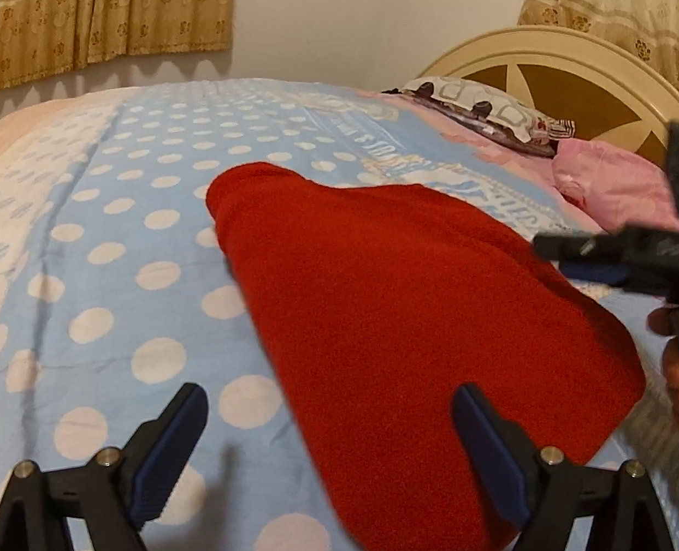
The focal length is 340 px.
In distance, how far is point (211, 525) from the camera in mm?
95

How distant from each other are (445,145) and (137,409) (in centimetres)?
65.8

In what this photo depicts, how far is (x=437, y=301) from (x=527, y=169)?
2.125 feet

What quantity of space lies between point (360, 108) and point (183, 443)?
79.2 centimetres

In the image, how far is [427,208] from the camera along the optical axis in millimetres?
257

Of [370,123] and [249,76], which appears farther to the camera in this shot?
[249,76]

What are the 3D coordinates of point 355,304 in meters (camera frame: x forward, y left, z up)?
(0.154, -0.008, -0.013)

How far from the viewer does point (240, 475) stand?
11.6 centimetres

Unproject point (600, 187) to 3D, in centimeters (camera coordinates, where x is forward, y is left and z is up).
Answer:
(49.5, -51.6, 18.1)

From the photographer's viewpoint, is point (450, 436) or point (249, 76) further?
point (249, 76)

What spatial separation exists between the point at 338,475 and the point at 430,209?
0.208 meters

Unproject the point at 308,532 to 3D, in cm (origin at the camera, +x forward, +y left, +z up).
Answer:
(10.2, 1.1, -10.0)

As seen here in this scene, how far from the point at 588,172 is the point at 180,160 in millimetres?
711

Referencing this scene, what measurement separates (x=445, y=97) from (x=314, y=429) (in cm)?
114.1

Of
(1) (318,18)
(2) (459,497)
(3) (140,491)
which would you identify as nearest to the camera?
(3) (140,491)

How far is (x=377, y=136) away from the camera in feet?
1.762

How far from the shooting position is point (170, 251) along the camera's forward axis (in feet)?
0.715

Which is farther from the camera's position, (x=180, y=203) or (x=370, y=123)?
(x=370, y=123)

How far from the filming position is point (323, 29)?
1.558m

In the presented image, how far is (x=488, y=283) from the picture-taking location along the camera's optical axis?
17.6 centimetres

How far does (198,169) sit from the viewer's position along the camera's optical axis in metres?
0.325

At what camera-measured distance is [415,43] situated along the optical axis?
56.06 inches

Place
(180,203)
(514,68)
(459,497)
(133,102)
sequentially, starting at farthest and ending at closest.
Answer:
(514,68) → (133,102) → (180,203) → (459,497)
